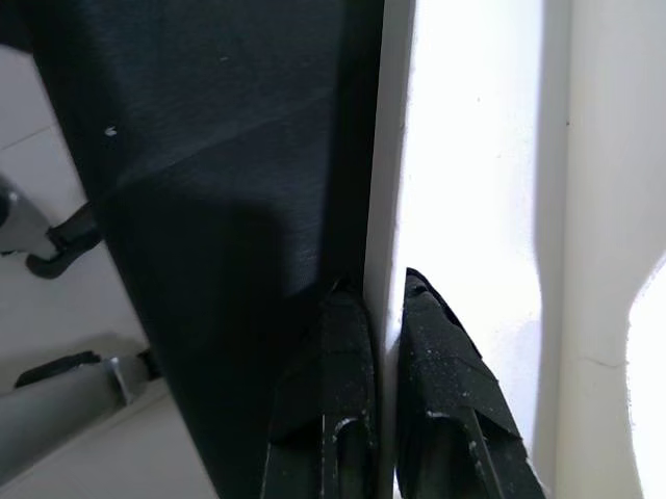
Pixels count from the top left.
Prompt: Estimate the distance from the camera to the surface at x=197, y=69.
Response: roughly 13.3 centimetres

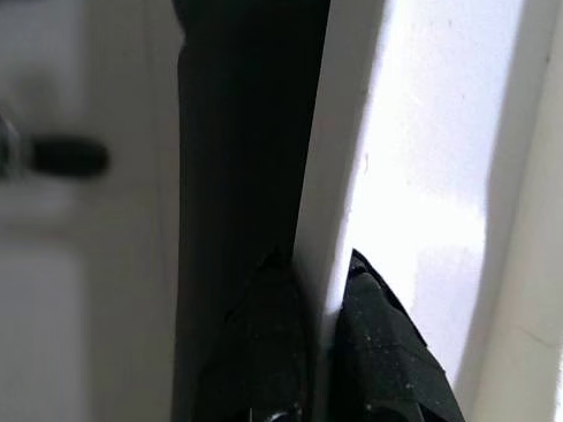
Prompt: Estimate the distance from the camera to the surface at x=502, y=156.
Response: roughly 14.8 centimetres

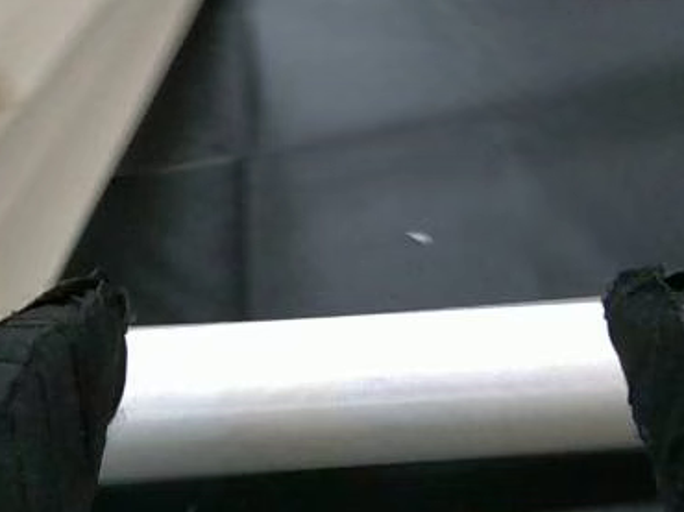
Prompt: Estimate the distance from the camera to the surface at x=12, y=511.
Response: roughly 6.8 centimetres

